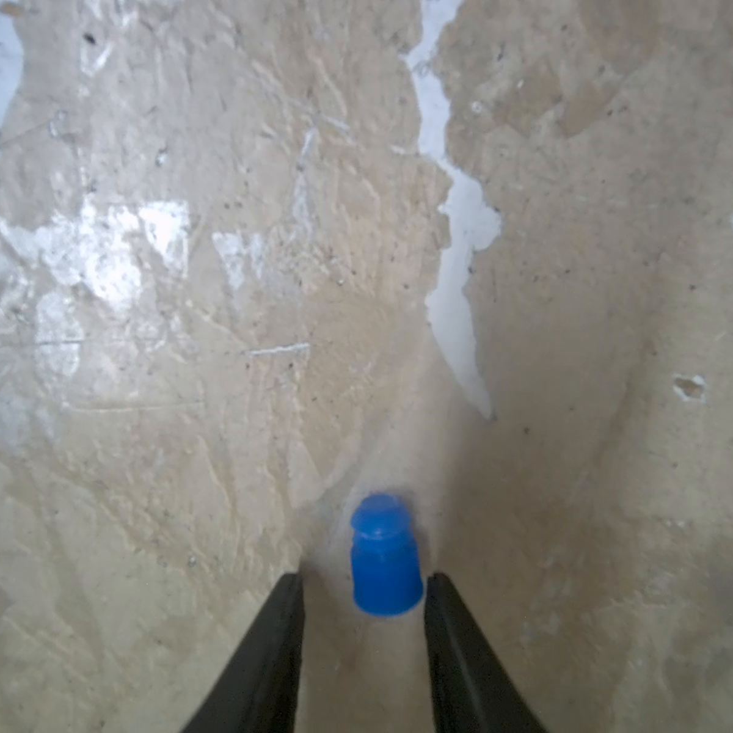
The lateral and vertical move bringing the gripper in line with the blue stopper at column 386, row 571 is 0.5 centimeters to the right and 1.0 centimeters up.
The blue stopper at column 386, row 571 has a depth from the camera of 9.0 centimeters.
